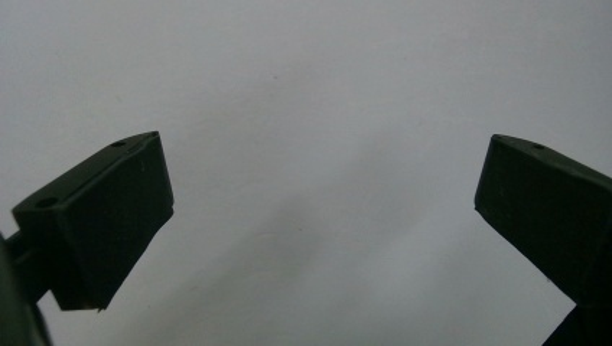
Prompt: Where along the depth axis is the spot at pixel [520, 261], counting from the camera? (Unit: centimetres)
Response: about 14.7 centimetres

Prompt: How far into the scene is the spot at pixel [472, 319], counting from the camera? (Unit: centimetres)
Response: about 13.6 centimetres

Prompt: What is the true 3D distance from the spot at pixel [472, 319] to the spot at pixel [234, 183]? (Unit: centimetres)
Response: about 12.6 centimetres

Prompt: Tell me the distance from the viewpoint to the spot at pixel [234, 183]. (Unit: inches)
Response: about 6.2 inches

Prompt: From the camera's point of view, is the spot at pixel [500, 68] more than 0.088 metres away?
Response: yes

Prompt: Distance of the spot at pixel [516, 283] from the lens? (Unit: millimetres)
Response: about 143 millimetres

